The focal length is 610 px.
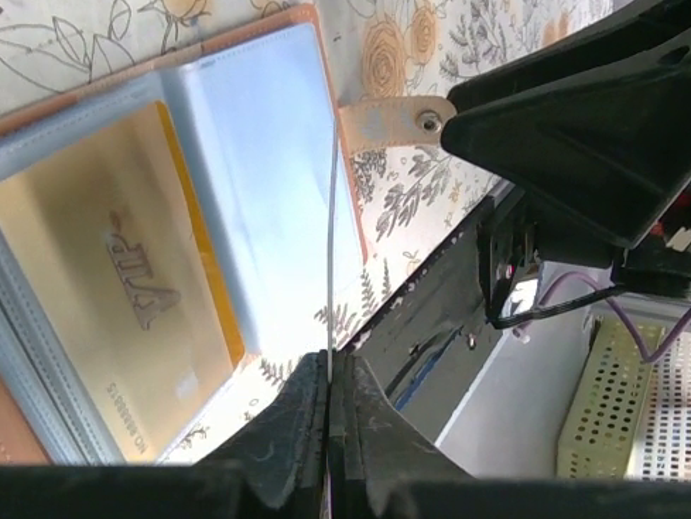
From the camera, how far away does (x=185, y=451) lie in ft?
0.647

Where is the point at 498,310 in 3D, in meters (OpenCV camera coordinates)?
(0.108, 0.036, 0.428)

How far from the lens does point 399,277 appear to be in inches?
12.39

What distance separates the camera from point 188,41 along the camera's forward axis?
0.176 m

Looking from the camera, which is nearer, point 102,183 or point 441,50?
point 102,183

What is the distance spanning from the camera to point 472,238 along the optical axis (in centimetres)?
39.4

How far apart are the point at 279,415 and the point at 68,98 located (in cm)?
9.6

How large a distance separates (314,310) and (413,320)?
0.367ft

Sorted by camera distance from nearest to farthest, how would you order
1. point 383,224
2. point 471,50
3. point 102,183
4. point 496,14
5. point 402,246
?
point 102,183
point 383,224
point 402,246
point 471,50
point 496,14

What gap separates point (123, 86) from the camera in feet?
0.495

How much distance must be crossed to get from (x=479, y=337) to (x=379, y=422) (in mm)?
341

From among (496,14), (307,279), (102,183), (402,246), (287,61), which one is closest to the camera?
(102,183)

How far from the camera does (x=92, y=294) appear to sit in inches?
5.63

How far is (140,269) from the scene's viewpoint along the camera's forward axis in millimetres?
155

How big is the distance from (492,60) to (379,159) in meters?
0.147

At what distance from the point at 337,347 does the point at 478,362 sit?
0.625 feet

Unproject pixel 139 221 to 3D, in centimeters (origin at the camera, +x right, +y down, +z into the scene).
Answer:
(-5.2, -0.9, 15.3)

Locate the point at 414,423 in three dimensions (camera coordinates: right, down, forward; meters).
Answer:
(0.040, 0.096, 0.350)

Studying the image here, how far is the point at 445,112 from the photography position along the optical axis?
0.245 meters

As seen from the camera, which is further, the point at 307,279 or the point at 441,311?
the point at 441,311

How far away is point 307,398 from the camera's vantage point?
4.22 inches

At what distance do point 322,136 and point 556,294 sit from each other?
417 mm

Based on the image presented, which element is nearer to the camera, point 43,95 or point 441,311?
point 43,95
